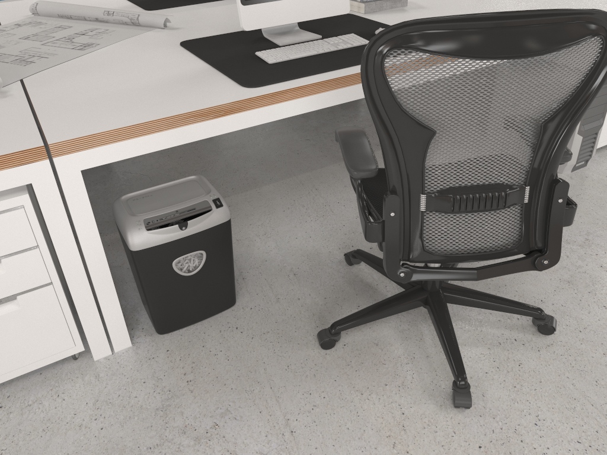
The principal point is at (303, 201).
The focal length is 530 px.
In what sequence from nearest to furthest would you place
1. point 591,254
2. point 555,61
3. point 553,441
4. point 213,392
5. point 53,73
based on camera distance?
1. point 555,61
2. point 553,441
3. point 213,392
4. point 53,73
5. point 591,254

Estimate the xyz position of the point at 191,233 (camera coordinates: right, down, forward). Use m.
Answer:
(-0.35, 0.10, 1.65)

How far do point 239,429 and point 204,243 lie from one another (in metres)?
0.57

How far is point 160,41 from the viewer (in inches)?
86.4

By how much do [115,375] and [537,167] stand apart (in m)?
1.40

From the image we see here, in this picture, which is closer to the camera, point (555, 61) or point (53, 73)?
point (555, 61)

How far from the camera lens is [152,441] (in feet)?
4.83

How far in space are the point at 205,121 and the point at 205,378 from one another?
2.63 feet

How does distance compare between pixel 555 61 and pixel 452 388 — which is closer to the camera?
pixel 555 61

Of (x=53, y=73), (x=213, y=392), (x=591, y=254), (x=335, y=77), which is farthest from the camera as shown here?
(x=591, y=254)

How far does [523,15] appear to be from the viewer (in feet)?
3.53

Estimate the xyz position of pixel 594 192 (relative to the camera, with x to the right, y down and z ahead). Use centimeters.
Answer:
(139, -4, 251)

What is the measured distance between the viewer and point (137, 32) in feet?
7.71

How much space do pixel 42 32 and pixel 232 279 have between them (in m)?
1.52

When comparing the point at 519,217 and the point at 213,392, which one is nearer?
the point at 519,217

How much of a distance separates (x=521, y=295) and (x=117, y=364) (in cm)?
143

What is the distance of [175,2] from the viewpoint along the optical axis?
289 cm

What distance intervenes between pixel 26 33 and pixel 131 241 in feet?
4.68

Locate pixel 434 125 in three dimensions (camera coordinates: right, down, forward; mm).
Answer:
(307, -178, 1235)

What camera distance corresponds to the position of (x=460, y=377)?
1.52m

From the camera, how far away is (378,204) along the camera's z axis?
5.12ft

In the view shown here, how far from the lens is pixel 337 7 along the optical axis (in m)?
2.13

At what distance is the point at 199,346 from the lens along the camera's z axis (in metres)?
1.77
